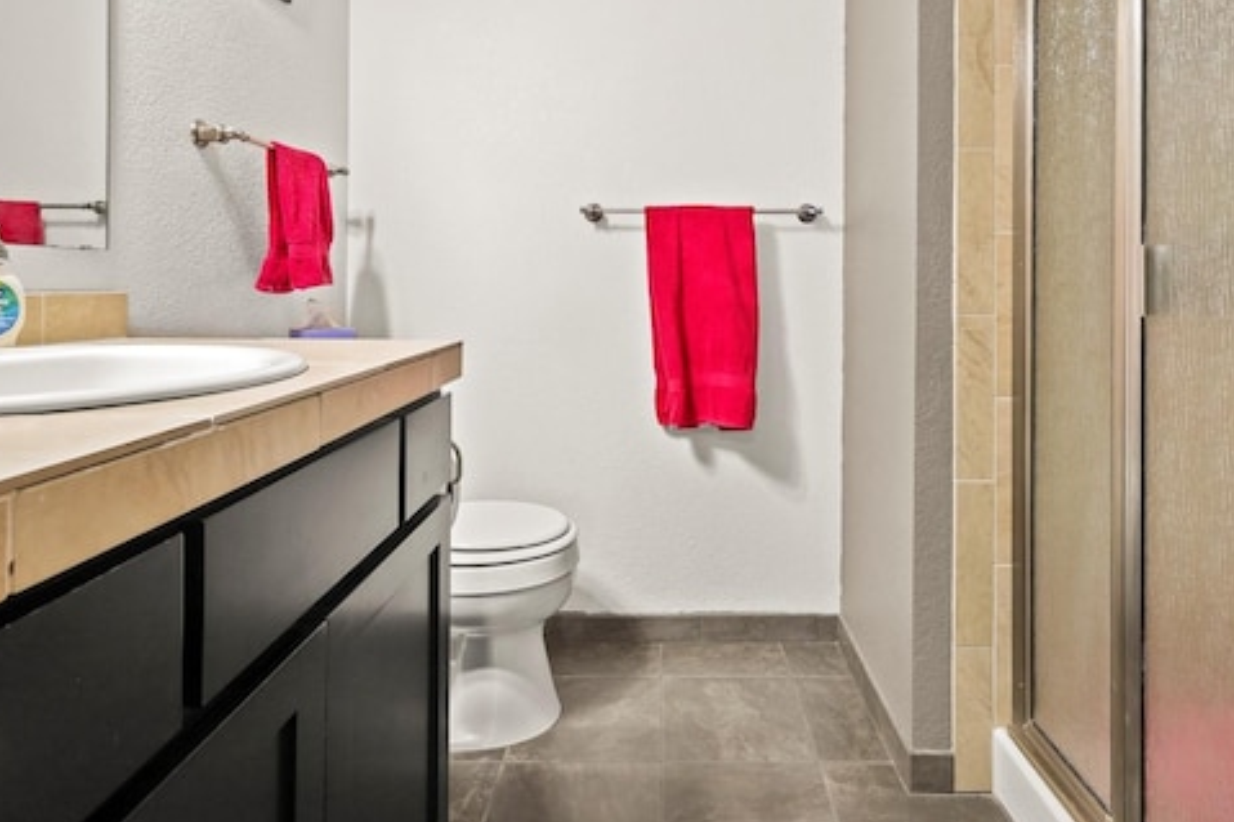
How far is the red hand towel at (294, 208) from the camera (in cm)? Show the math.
Opposite edges: (299, 148), (288, 294)
Actual span ~ 29.5 cm
Span in pixels = sqrt((299 - 288)**2 + (294 - 148)**2) = 146 px
Focal length ~ 860 px
Distance from the camera = focal length * actual span / span in pixels = 860 * 29.5 / 146 = 173.8 cm
